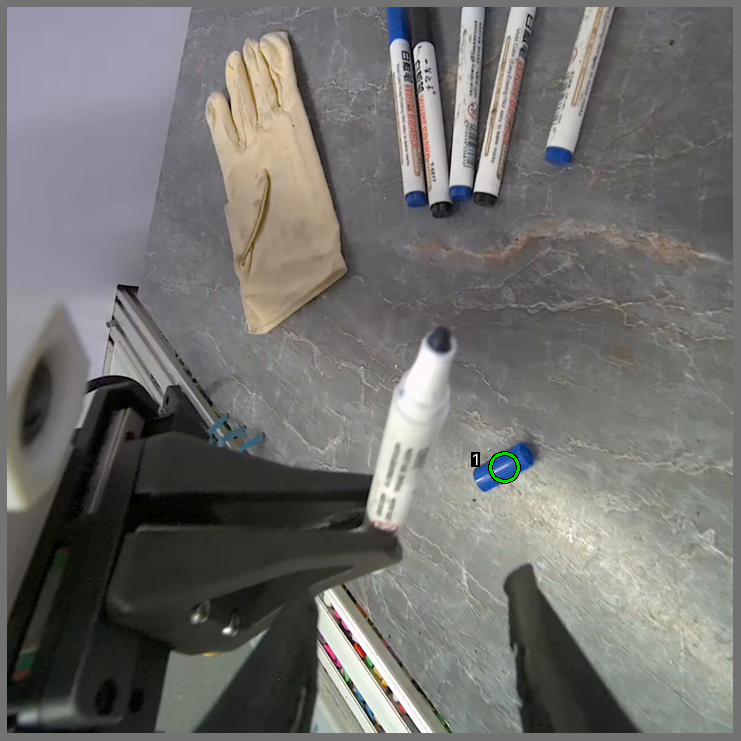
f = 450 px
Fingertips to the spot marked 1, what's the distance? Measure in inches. 6.3
